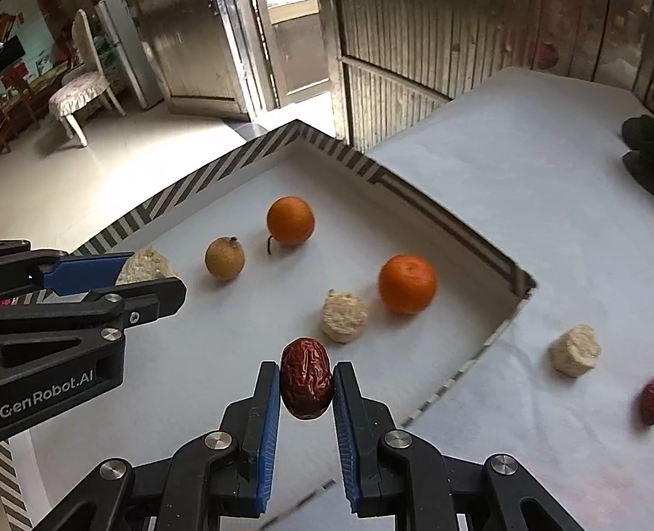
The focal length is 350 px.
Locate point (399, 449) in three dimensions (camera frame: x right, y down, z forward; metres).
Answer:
(0.018, 0.043, 0.073)

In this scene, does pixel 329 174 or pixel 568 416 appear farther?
pixel 329 174

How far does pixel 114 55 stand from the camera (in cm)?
192.8

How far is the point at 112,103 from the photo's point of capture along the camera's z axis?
2282 millimetres

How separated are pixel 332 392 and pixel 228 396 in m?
0.09

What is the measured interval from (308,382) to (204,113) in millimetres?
2247

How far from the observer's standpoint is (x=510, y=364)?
173mm

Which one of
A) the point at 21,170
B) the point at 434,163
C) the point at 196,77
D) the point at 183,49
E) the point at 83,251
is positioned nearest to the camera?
the point at 83,251

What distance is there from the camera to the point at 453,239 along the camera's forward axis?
200mm

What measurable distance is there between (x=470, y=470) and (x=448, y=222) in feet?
0.51

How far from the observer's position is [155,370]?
0.19 m

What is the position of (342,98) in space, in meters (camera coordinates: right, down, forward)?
(0.061, -0.580, 1.113)

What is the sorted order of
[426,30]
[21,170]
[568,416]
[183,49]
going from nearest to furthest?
[568,416], [426,30], [183,49], [21,170]

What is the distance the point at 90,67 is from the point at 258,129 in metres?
1.74

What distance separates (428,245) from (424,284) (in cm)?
4.7

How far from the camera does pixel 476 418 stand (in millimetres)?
158

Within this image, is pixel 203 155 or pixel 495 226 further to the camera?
pixel 203 155

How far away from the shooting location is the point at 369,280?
8.33 inches

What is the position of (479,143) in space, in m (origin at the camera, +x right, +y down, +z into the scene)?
(0.146, -0.116, 0.293)

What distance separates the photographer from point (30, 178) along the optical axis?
2023 mm

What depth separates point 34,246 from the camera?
1.48m

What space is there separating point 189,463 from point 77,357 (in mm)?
45

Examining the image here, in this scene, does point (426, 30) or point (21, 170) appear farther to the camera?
point (21, 170)
